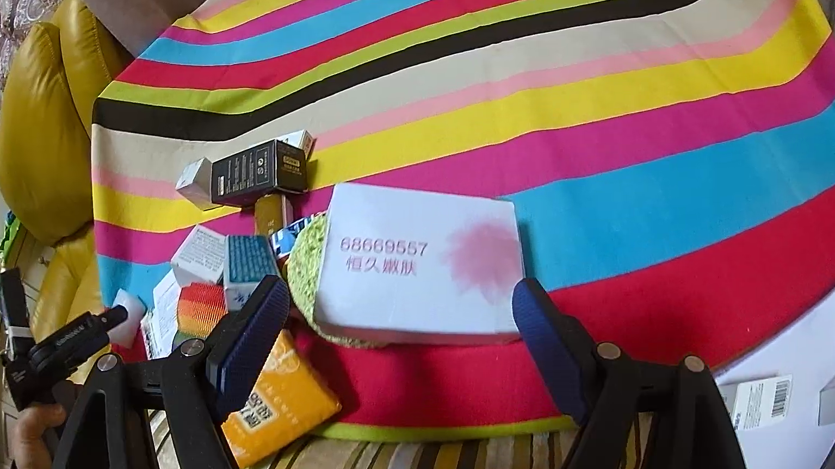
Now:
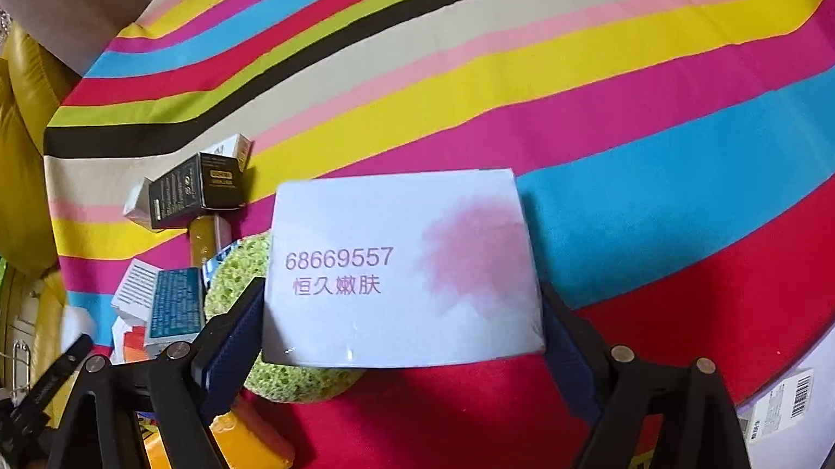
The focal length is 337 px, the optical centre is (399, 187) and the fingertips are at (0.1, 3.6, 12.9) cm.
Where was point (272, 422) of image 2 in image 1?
[323, 373]
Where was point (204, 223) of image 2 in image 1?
[271, 201]
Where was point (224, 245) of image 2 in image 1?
[292, 221]
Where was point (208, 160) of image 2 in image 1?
[282, 146]
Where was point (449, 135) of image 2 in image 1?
[493, 149]
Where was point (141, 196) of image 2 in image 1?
[200, 173]
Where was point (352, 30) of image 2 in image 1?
[409, 53]
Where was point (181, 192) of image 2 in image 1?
[252, 172]
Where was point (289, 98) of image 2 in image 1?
[349, 105]
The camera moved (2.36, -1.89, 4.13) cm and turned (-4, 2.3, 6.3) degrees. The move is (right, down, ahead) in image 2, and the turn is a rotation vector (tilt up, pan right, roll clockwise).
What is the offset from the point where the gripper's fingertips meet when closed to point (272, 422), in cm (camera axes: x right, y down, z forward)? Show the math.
Same point in image 1: (323, 373)
Lens distortion: too large to triangulate
Depth ≈ 13.2 cm
Right of the camera ≈ -6.5 cm
Down from the camera ≈ 12.0 cm
From the fingertips = (right, down, depth) − fingertips = (-6.5, 12.0, 13.2) − (0.1, 3.6, 12.9) = (-6.6, 8.4, 0.3) cm
Between the fingers? no
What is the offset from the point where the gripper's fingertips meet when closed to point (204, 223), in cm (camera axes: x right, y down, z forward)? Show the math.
Same point in image 1: (271, 201)
Lens distortion: too large to triangulate
Depth ≈ 19.2 cm
Right of the camera ≈ -12.7 cm
Down from the camera ≈ 2.3 cm
From the fingertips = (right, down, depth) − fingertips = (-12.7, 2.3, 19.2) − (0.1, 3.6, 12.9) = (-12.8, -1.3, 6.3) cm
Between the fingers? no
